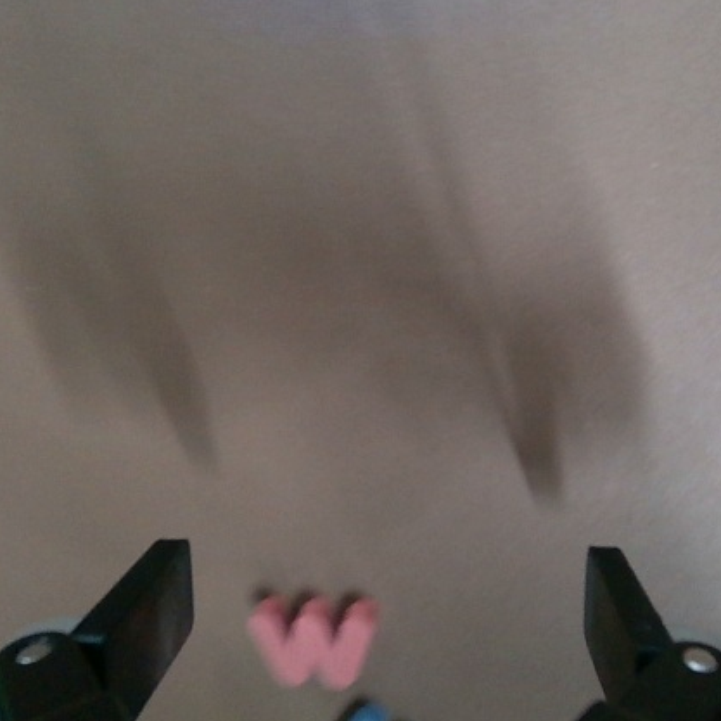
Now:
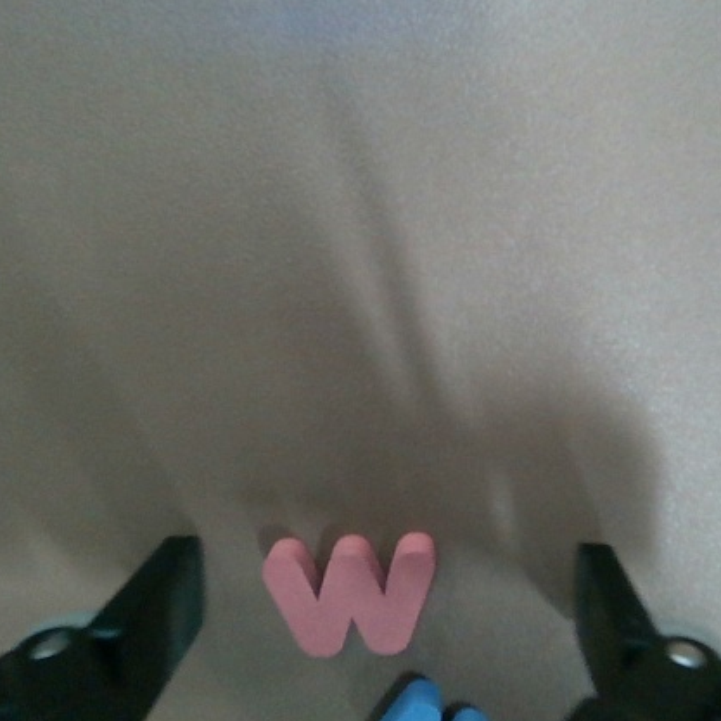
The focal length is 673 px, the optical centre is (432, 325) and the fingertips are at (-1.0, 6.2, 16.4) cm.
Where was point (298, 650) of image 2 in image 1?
[270, 683]
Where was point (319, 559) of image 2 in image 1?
[291, 615]
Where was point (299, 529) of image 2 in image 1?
[279, 589]
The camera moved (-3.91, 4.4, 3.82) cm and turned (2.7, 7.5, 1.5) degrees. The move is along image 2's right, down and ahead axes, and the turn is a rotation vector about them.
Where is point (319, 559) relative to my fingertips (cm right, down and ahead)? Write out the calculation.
Match in image 1: (291, 615)
Lens distortion: small
With the camera's turn undone = (291, 615) rotated by (-2.7, -7.5, -1.5) degrees = (200, 670)
Parallax in x = 200 - 319 = -119 px
Pixels from centre = 200 - 432 = -232 px
Depth = (focal length · move right - pixels from centre · move ahead) / parallax = (673 · (-3.91) - (-232) · 3.82) / (-119) = (-2631.43 - (-886.24)) / (-119) = -1745.19 / (-119) = 14.7 cm
Right of the camera = (x - centre x) · depth / focal length = (319 - 432) · 14.7 / 673 = -2.5 cm
Down from the camera = (y - centre y) · depth / focal length = (559 - 325) · 14.7 / 673 = 5.1 cm
Offset = (right, down, depth) - fingertips = (-2.5, 5.1, 14.7) - (-1.0, 6.2, 16.4) = (-1.5, -1.1, -1.7) cm
Between the fingers? maybe
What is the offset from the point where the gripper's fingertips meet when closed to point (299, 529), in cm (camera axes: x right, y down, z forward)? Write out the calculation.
Match in image 1: (279, 589)
Lens distortion: small
With the camera's turn undone = (279, 589) rotated by (-2.7, -7.5, -1.5) degrees = (187, 643)
Parallax in y = 643 - 529 = 114 px
Pixels from centre = 643 - 325 = 318 px
Depth = (focal length · move down - pixels from centre · move ahead) / parallax = (673 · 4.4 - 318 · 3.82) / 114 = (2961.2 - 1214.76) / 114 = 1746.44 / 114 = 15.3 cm
Right of the camera = (x - centre x) · depth / focal length = (299 - 432) · 15.3 / 673 = -3.0 cm
Down from the camera = (y - centre y) · depth / focal length = (529 - 325) · 15.3 / 673 = 4.6 cm
Offset = (right, down, depth) - fingertips = (-3.0, 4.6, 15.3) - (-1.0, 6.2, 16.4) = (-2.0, -1.6, -1.1) cm
Between the fingers? maybe
